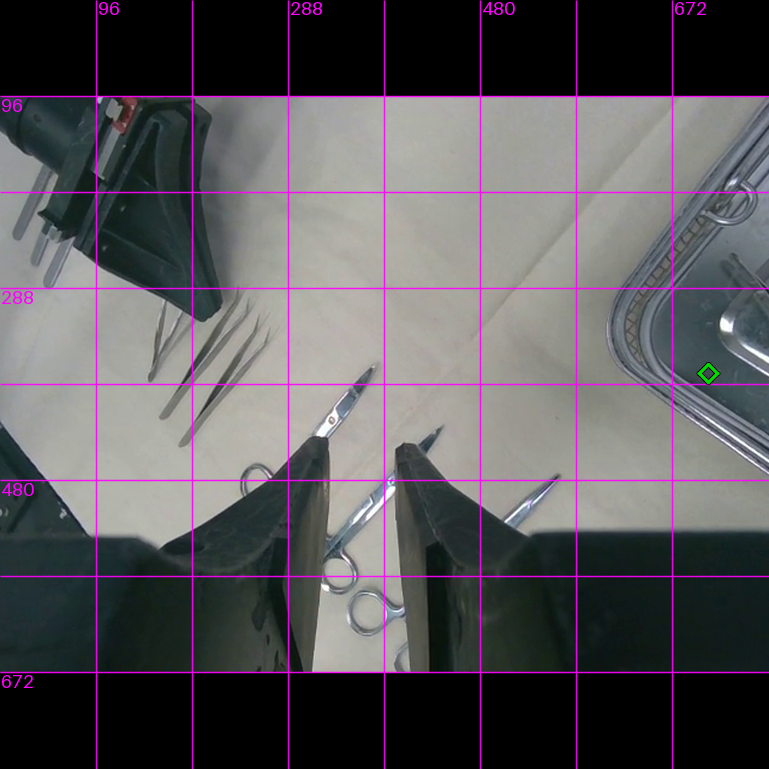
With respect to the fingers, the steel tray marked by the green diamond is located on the right.
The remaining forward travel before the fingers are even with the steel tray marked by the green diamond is 8.5 cm.
